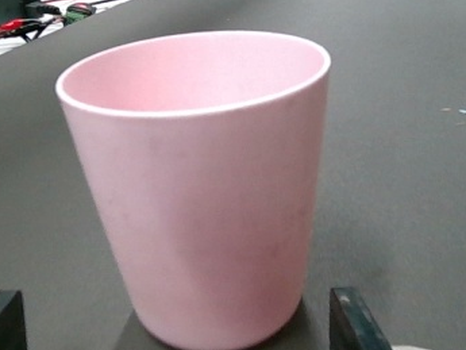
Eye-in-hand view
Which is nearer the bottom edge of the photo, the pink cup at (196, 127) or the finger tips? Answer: the finger tips
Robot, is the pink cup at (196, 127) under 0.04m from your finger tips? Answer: no
